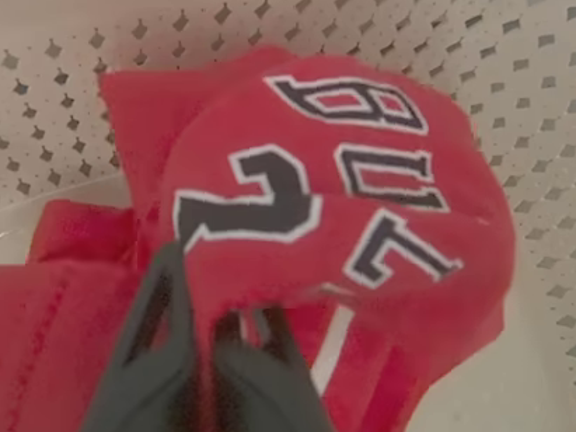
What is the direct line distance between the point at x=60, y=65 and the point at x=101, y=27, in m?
About 0.018 metres.
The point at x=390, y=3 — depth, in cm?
About 19.9 centimetres.
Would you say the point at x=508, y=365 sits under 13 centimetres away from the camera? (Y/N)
N.
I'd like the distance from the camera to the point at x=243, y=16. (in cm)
About 18.9 centimetres.
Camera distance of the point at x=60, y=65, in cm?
About 18.6 centimetres.
